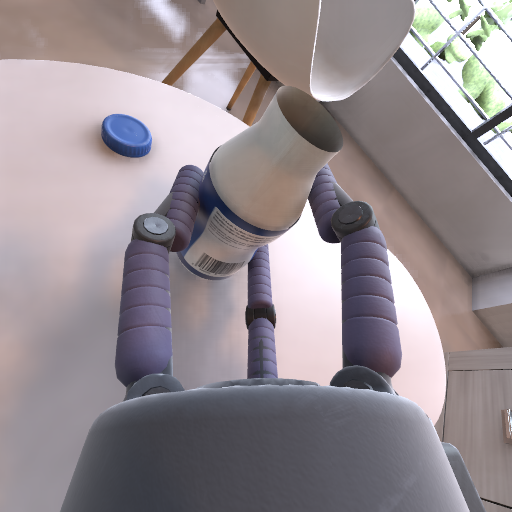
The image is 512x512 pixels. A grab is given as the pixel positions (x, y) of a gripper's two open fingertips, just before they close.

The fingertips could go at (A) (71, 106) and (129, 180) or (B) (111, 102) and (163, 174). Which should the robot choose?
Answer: B

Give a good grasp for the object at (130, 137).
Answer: [[82, 126], [165, 149]]

